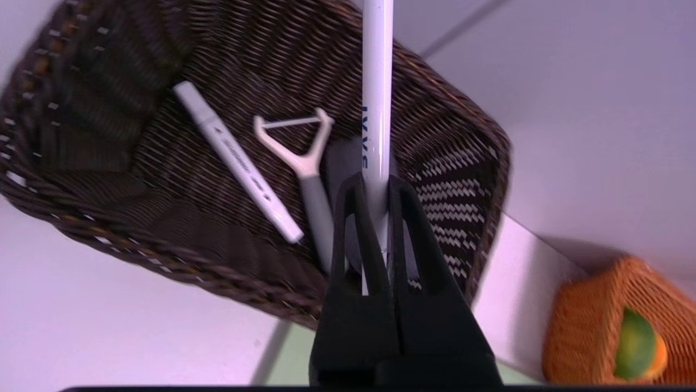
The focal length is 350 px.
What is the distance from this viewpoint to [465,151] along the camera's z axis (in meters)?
0.31

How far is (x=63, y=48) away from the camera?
17.5 centimetres

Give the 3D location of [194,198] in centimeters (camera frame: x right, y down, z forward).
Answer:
(-11.7, 0.4, 27.4)

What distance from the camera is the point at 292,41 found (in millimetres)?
274

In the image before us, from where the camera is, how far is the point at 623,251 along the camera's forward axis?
1.307ft

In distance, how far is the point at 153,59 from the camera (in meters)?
0.25

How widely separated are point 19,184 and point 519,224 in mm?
466

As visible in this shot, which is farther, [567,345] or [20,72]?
[567,345]

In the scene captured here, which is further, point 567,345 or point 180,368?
point 567,345

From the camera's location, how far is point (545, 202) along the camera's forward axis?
37.5cm

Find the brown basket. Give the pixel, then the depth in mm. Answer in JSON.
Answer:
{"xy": [109, 228], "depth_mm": 169}

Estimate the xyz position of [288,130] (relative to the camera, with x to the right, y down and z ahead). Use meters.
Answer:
(-0.050, -0.056, 0.315)

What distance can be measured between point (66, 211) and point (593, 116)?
1.071 feet

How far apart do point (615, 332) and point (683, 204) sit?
6.15 inches

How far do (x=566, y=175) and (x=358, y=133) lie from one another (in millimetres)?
196

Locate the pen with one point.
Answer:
(377, 98)

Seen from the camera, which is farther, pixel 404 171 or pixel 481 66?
pixel 404 171

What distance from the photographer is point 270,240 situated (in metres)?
0.29

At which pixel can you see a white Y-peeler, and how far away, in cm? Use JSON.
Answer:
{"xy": [304, 158], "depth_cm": 31.1}

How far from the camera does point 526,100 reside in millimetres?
259
